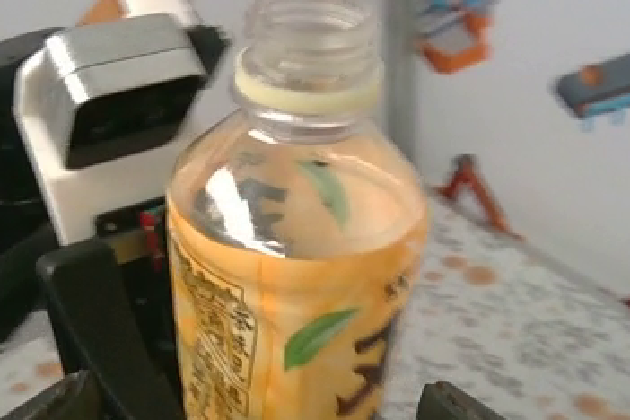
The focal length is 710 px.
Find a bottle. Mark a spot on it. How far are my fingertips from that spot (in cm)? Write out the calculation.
Where the fingertips would meet: at (257, 393), depth ≈ 14.9 cm
Bottle: at (295, 207), depth ≈ 14.6 cm
Ahead = object depth - fingertip depth = 14.6 - 14.9 = -0.3 cm
Right of the fingertips ≈ 0.8 cm
Down from the fingertips ≈ -3.9 cm
Distance = sqrt(ahead^2 + right^2 + down^2) = sqrt((-0.3)^2 + 0.8^2 + (-3.9)^2) = 4.0 cm
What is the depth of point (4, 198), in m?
0.285
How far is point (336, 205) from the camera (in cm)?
14.6
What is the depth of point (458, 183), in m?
1.005
